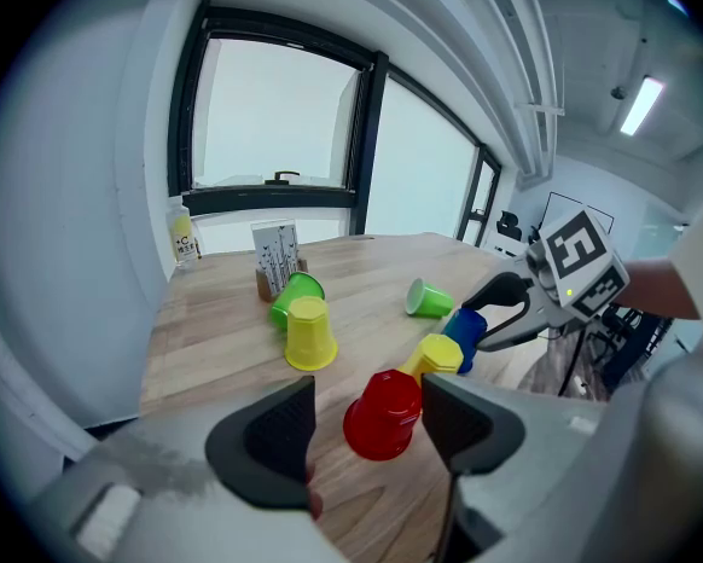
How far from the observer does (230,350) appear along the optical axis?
8.99 inches

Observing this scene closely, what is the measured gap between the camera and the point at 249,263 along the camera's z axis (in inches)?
18.64

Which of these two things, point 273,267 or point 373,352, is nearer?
point 373,352

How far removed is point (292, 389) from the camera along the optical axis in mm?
72

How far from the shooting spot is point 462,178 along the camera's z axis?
161.5cm

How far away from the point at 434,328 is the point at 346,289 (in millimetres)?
201

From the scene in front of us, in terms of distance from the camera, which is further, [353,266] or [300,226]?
[300,226]

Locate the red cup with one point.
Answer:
[383, 415]

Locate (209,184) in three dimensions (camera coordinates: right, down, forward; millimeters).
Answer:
(-627, -426, 641)

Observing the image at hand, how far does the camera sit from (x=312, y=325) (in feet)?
0.66

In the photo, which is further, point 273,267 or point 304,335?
point 273,267

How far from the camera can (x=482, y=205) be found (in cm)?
220.3

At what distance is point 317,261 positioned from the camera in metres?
0.52

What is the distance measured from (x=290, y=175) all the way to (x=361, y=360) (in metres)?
0.92

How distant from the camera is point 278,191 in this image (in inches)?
30.66

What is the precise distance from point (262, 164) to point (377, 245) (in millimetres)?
664

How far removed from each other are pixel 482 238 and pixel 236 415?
3.31m

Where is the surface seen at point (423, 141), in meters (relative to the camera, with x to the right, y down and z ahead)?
(0.527, -1.059, 1.120)
